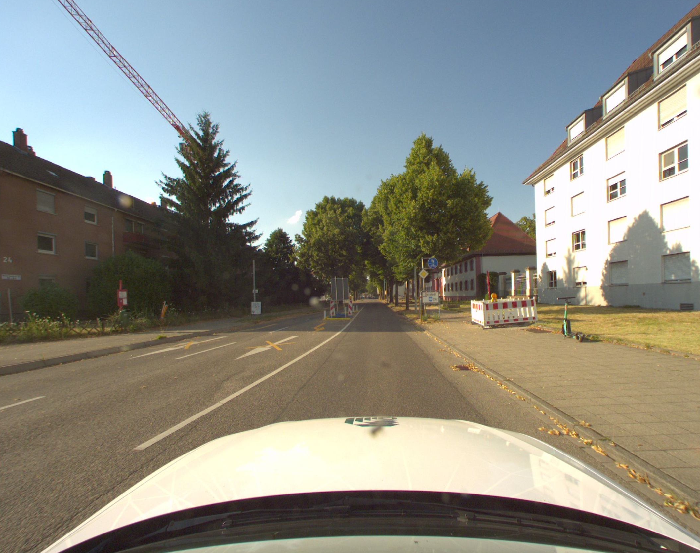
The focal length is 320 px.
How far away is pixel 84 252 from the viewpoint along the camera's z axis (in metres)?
25.7

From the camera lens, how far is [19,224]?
21.2 metres

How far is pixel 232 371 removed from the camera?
6.82 meters

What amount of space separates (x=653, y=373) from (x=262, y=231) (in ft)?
97.9

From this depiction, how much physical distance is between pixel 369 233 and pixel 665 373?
44.1 metres

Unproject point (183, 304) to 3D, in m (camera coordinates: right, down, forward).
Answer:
(-13.77, 2.39, 27.31)

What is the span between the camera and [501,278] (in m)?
37.6

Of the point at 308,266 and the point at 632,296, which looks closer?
the point at 632,296

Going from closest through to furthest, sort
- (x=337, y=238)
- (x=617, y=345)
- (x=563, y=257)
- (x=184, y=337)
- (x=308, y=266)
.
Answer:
(x=617, y=345) < (x=184, y=337) < (x=563, y=257) < (x=337, y=238) < (x=308, y=266)

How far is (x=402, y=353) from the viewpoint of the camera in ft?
28.6

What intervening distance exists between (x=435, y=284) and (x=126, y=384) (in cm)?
7584

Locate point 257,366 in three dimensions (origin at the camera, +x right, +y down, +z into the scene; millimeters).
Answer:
(-2047, 1990, 7134)

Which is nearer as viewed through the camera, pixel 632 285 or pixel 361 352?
pixel 361 352

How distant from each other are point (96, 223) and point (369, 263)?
4145 centimetres

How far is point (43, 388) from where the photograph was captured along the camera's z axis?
5798 millimetres

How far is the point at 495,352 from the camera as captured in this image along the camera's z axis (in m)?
7.84

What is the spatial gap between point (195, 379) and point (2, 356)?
23.3 feet

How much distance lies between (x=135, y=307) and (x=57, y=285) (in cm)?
435

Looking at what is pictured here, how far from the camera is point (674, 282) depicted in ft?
51.2

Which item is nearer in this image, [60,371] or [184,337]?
[60,371]

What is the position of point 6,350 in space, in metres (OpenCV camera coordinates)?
(-10.73, 2.31, 10.54)

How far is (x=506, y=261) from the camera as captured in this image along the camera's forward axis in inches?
1813

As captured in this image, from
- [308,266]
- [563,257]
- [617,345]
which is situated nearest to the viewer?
[617,345]
